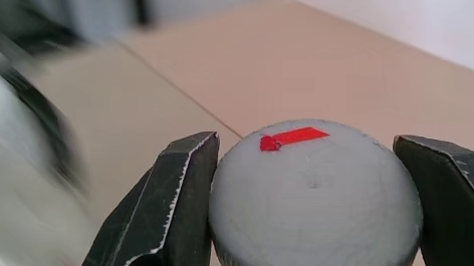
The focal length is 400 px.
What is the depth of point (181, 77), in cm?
53.0
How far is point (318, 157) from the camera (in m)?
0.093
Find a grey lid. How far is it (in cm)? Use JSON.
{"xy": [316, 219], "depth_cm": 7.8}
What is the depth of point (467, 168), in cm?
7.2
